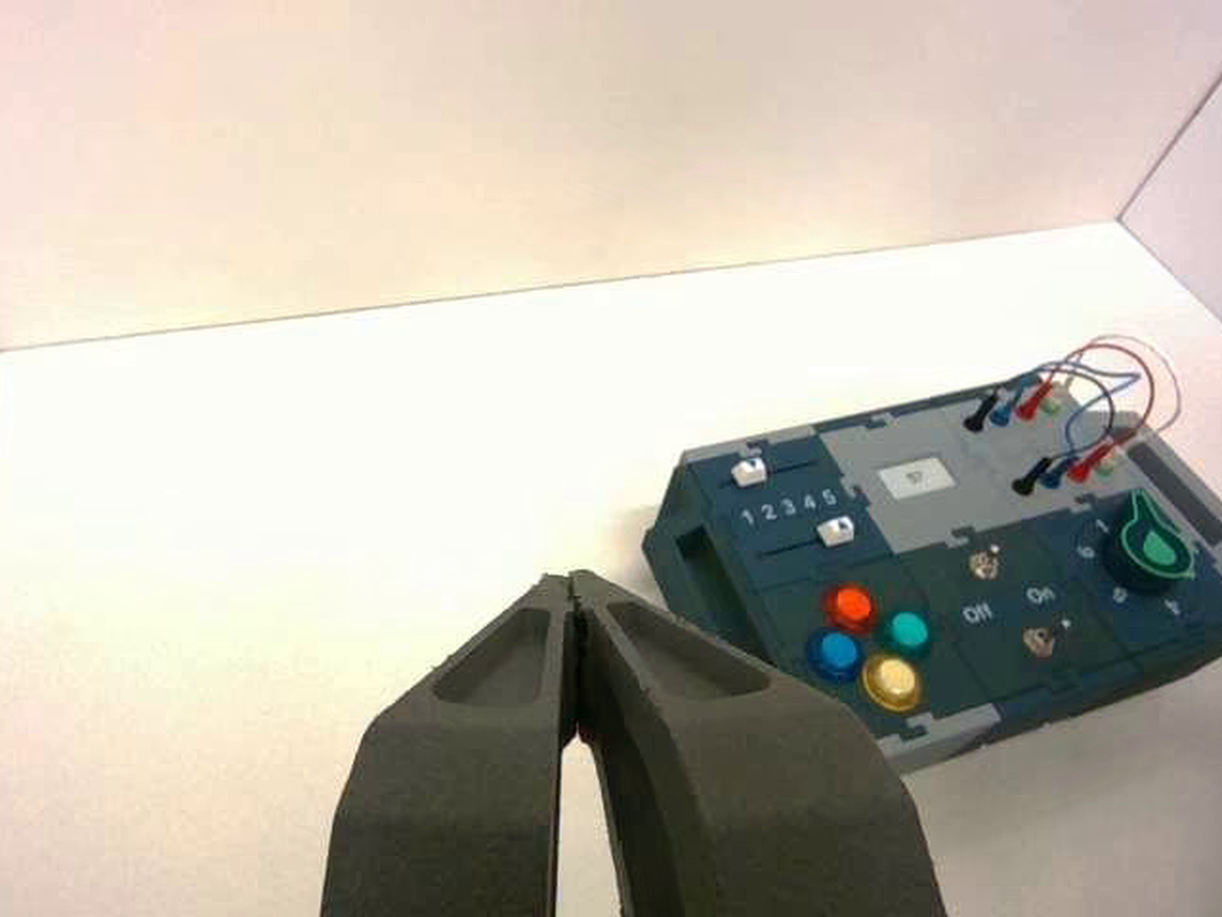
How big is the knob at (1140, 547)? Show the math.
Actual size: about 5.3 cm
Opposite edges: (1115, 516), (1171, 586)
Size in the image = sqrt((1171 - 1115)^2 + (586 - 516)^2) = 90 px
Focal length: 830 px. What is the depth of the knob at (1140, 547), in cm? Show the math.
Depth = focal length * actual size / size in the image = 830 * 5.3 / 90 = 48.9 cm
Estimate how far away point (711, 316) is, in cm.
76.3
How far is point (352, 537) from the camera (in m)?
0.601
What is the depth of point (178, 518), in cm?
60.1
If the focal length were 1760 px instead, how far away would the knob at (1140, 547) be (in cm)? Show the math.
Depth = focal length * actual size / size in the image = 1760 * 5.3 / 90 = 103.6 cm
